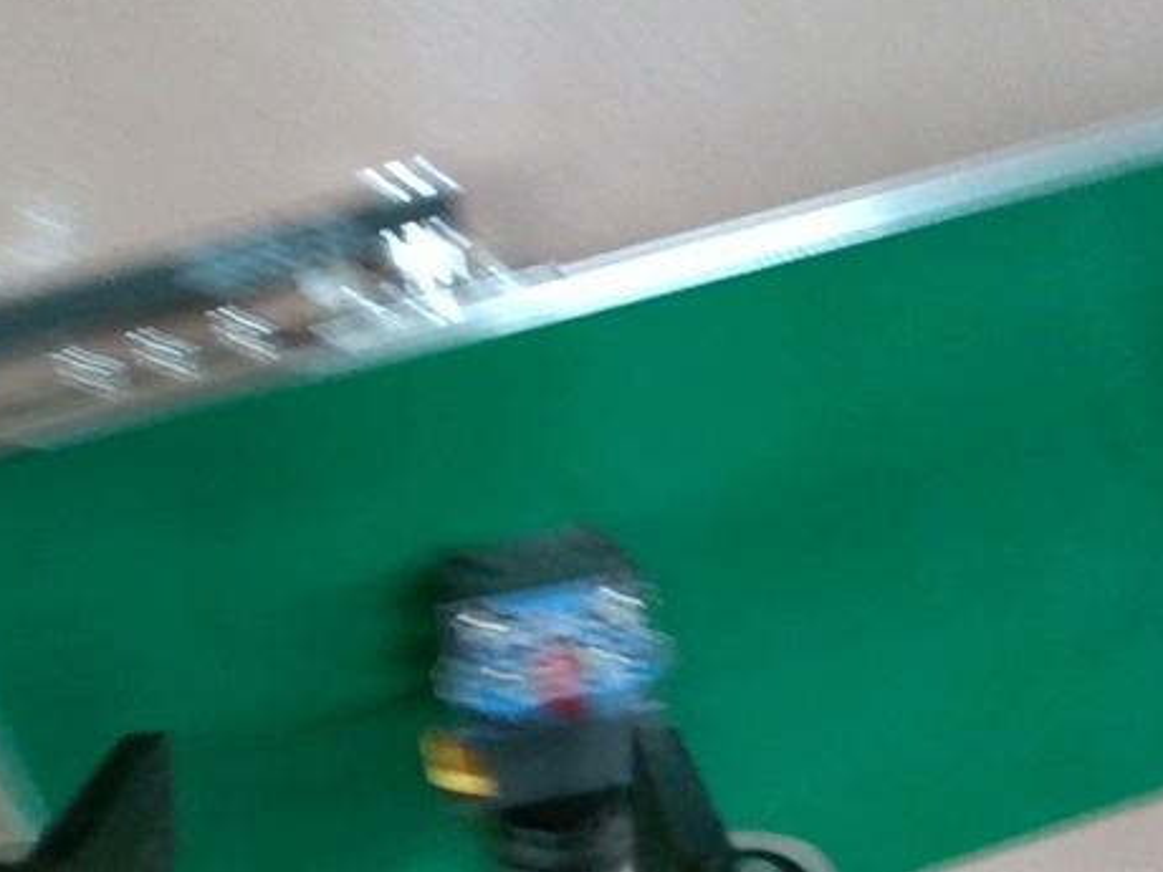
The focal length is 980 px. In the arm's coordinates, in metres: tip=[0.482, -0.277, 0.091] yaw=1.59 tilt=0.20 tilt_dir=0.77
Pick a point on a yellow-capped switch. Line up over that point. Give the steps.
Yellow-capped switch: pixel (539, 794)
Spot straight below the gripper: (391, 677)
Offset right in the picture ~ 0.026 m
Offset up in the picture ~ -0.017 m
Picture right, in the arm's axes = (cos(yaw), sin(yaw)) = (cos(1.59), sin(1.59)) = (-0.019, 1.000)
Picture up, in the arm's axes = (-sin(yaw), cos(yaw)) = (-1.000, -0.019)
Move = offset right * picture right + offset up * picture up = 0.026 * (-0.019, 1.000) + (-0.017) * (-1.000, -0.019) = (0.017, 0.026) m
Target = tip + move = (0.482, -0.277) + (0.017, 0.026) = (0.499, -0.251) m
Length of the move = sqrt(0.017**2 + 0.026**2) = 0.031 m
Lined up before moving (within 0.02 m)? 0.031 >= 0.02, so no
